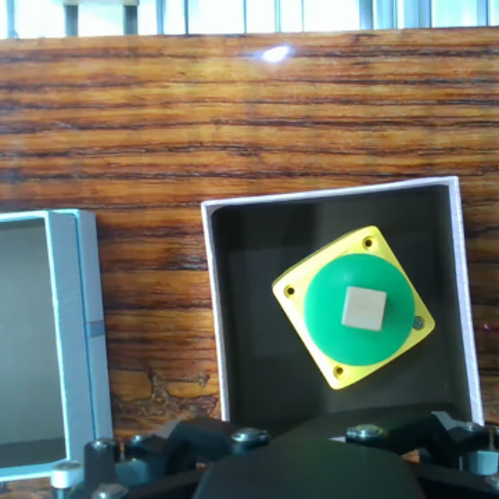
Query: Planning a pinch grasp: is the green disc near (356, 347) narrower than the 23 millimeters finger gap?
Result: nope
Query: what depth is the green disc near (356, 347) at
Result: ~316 millimeters
